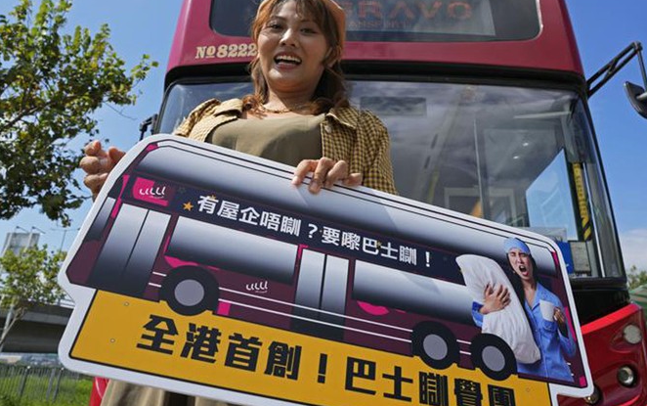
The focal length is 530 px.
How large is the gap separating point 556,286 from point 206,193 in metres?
0.94

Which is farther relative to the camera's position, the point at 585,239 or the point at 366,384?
the point at 585,239

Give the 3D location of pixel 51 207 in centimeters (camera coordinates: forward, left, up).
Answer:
(668, 334, -5)

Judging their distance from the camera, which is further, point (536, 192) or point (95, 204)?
point (536, 192)

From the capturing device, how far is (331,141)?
139cm

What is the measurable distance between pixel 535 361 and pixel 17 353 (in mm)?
52987

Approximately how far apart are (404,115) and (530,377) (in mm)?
1946

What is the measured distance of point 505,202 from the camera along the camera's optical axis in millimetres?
2811

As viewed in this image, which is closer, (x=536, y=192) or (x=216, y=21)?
(x=536, y=192)

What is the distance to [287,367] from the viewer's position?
1.10m

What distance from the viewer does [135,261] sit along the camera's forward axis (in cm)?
115

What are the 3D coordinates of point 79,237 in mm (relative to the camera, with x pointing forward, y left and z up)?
(1116, 498, -68)

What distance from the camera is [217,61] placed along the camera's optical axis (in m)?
3.11

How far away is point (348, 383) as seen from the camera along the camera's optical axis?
111 cm

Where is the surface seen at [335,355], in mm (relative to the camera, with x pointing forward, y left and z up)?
(1138, -28, -321)

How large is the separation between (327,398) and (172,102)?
2356 millimetres

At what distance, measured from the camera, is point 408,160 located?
2906mm

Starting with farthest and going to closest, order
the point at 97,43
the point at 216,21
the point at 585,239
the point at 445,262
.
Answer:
the point at 97,43 → the point at 216,21 → the point at 585,239 → the point at 445,262

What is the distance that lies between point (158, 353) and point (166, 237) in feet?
0.83

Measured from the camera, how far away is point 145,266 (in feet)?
3.75

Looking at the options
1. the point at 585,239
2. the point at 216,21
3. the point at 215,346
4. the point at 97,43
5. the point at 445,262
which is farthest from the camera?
the point at 97,43

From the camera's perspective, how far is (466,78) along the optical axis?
3012mm

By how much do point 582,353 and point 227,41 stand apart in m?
2.62
